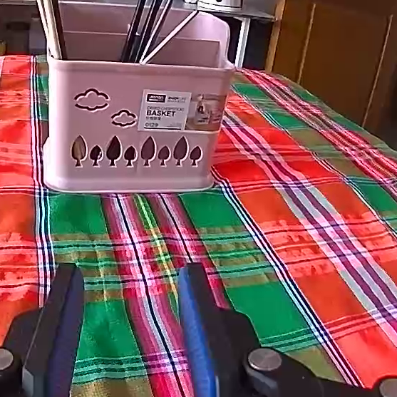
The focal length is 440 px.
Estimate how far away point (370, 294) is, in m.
0.274
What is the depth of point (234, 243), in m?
0.316
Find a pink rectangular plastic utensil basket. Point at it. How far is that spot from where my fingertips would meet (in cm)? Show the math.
Where the fingertips would meet: at (133, 276), depth ≈ 13.1 cm
Pink rectangular plastic utensil basket: at (137, 128), depth ≈ 34.3 cm
Forward = object depth - fingertip depth = 34.3 - 13.1 = 21.2 cm
Right of the fingertips ≈ 0.2 cm
Down from the fingertips ≈ -6.1 cm
Distance = √(forward² + right² + down²) = √(21.2² + 0.2² + (-6.1)²) = 22.1 cm
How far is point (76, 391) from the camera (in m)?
0.195
